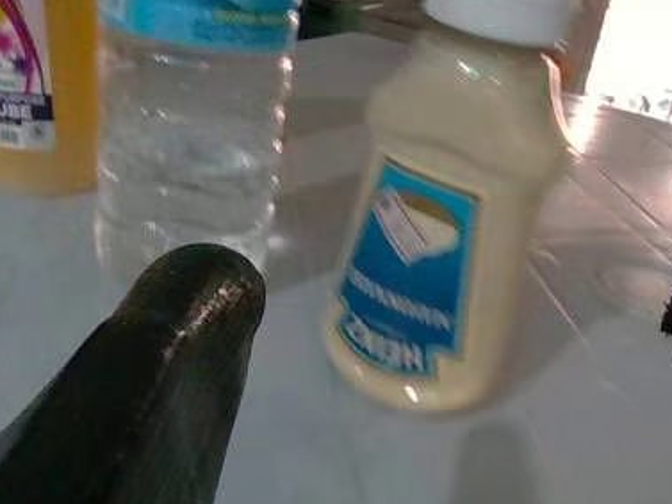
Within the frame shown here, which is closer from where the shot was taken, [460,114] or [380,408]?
[460,114]

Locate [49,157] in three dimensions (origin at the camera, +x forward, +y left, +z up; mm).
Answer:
(309, 117, 39)

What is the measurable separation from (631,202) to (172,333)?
433 millimetres

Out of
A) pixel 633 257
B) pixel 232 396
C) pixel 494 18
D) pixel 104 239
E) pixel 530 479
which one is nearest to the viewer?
pixel 232 396

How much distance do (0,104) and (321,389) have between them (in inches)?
6.84

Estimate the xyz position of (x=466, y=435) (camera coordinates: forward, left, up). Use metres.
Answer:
(0.221, -0.040, -0.057)

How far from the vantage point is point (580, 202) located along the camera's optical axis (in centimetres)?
43.6

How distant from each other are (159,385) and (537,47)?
13.2cm

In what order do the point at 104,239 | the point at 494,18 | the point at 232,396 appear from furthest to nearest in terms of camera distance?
the point at 104,239, the point at 494,18, the point at 232,396

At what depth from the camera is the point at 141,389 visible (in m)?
0.068

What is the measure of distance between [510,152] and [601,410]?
0.387ft

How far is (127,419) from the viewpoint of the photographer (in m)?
0.065

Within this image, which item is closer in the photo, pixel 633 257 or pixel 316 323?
pixel 316 323

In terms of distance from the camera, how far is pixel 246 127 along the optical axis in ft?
0.718

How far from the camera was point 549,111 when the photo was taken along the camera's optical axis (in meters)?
0.173

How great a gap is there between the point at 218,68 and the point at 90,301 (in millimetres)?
100

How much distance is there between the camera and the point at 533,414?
236 millimetres

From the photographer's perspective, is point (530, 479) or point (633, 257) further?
point (633, 257)

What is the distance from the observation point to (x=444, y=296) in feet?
0.645

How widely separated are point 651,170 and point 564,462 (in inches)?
14.77

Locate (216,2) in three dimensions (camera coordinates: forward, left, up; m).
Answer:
(0.198, 0.032, 0.067)

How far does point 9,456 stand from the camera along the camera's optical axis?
6.7cm

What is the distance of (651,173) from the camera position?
517 millimetres
